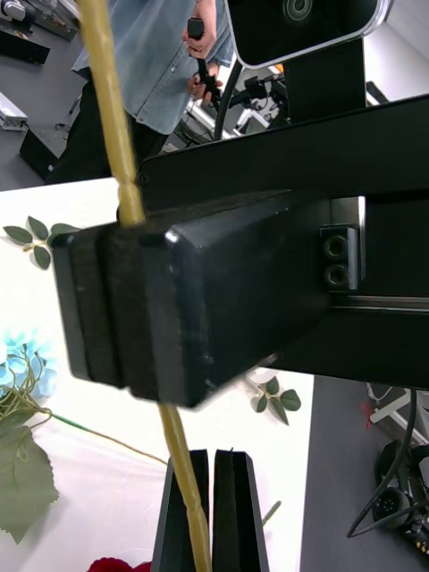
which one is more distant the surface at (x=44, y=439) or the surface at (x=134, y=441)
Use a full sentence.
In this photo, of the surface at (x=44, y=439) and the surface at (x=134, y=441), the more distant one is the surface at (x=134, y=441).
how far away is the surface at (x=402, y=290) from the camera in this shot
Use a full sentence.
The surface at (x=402, y=290) has a depth from the camera of 82 mm.
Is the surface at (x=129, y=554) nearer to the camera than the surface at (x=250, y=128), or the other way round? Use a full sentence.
In the comparison between the surface at (x=250, y=128) and the surface at (x=129, y=554), the closer to the camera is the surface at (x=129, y=554).
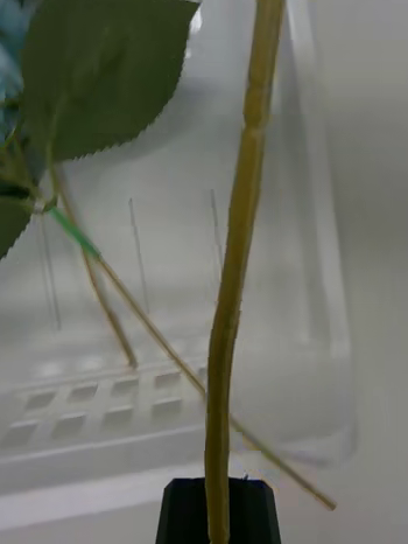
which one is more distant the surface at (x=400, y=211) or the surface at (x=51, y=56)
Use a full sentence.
In this photo, of the surface at (x=400, y=211) and the surface at (x=51, y=56), the more distant one is the surface at (x=400, y=211).
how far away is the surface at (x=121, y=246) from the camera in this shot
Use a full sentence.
The surface at (x=121, y=246) has a depth from the camera of 294 mm.
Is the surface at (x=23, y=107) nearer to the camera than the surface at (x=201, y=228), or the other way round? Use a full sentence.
In the comparison between the surface at (x=201, y=228) and the surface at (x=23, y=107), the closer to the camera is the surface at (x=23, y=107).
